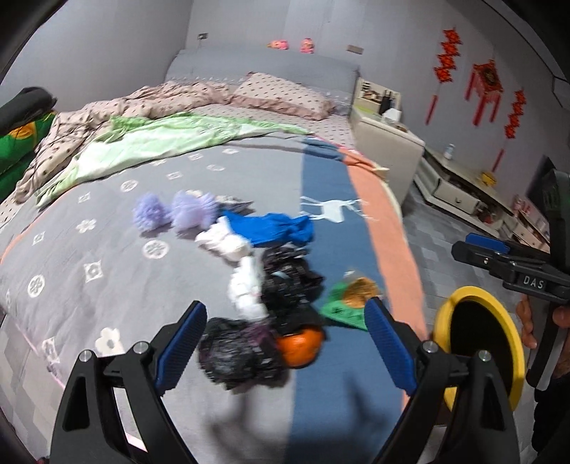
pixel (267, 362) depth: 170 mm
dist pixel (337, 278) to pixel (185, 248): 230 mm
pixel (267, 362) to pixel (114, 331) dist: 191 mm
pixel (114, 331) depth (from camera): 189 mm
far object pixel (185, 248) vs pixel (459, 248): Pixel (185, 248)
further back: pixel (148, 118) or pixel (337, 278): Pixel (148, 118)
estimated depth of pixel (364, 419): 161 mm
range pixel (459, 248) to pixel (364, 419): 193 mm
